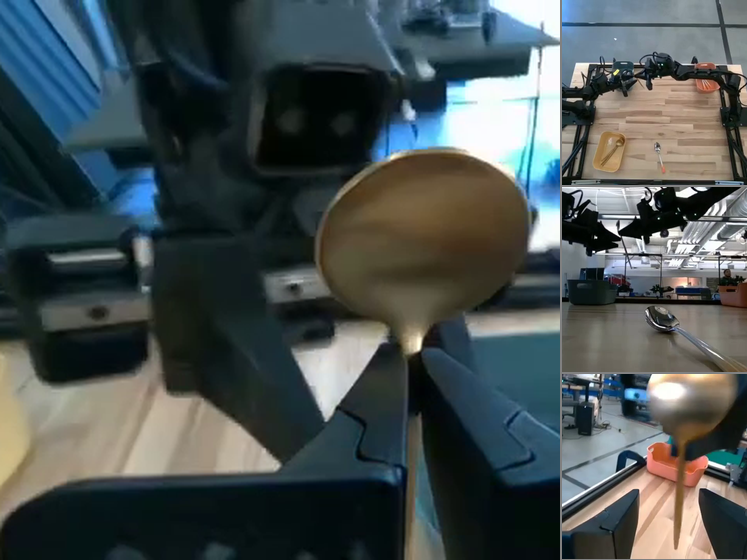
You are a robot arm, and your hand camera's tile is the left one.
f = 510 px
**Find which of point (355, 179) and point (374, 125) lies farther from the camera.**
Point (374, 125).

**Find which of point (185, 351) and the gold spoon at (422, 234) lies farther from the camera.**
Point (185, 351).

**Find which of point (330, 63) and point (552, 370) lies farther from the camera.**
Point (552, 370).

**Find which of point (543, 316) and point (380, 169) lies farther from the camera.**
Point (543, 316).

